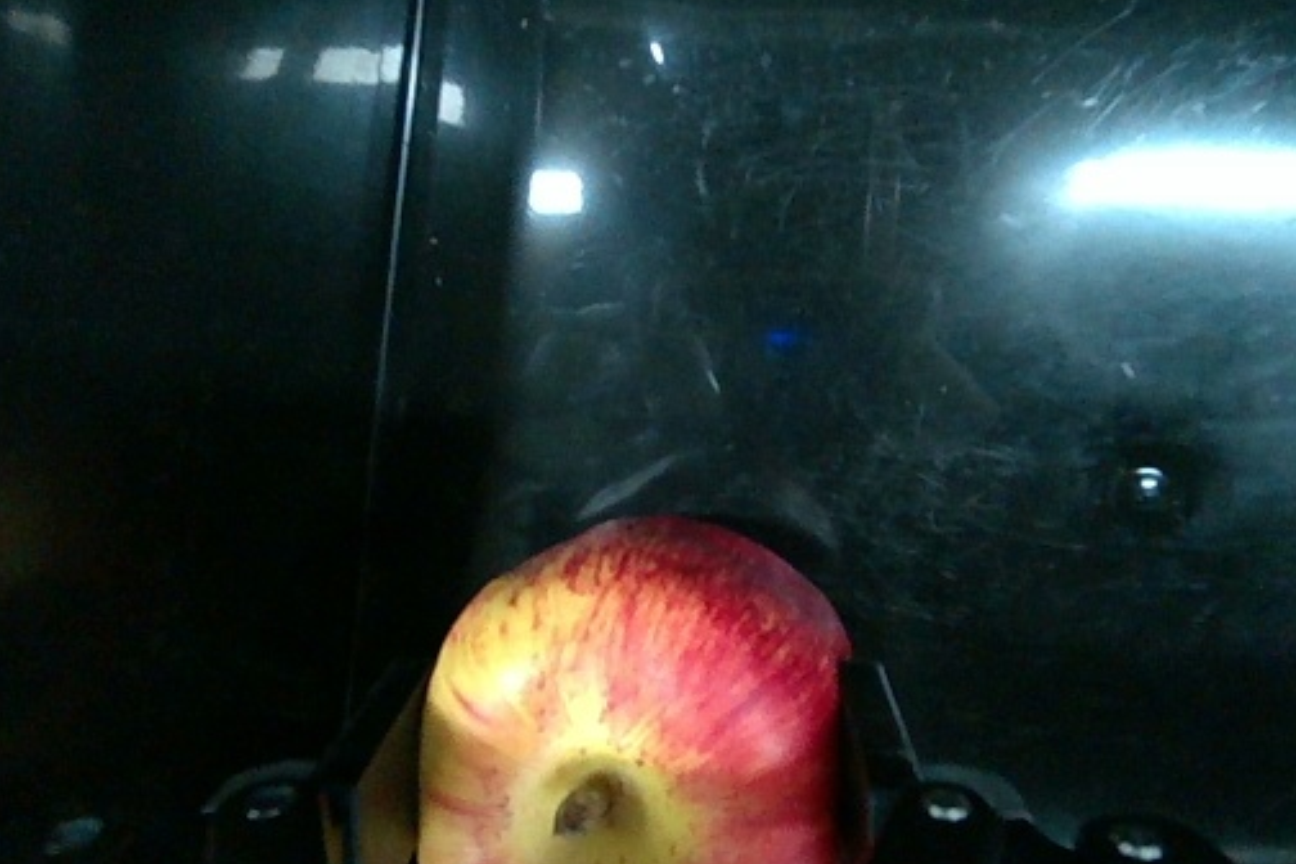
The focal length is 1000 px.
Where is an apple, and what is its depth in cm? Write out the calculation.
Location: (631, 752)
Edge pixels: (420, 748), (842, 748)
Span in the image = 842 − 420 = 422 px
True span ≈ 5.9 cm
Depth = focal length × true span / span in the image = 1000 × 5.9 / 422 = 14.0 cm
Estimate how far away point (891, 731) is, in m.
0.135
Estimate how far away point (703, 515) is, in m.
0.192
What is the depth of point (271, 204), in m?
0.156
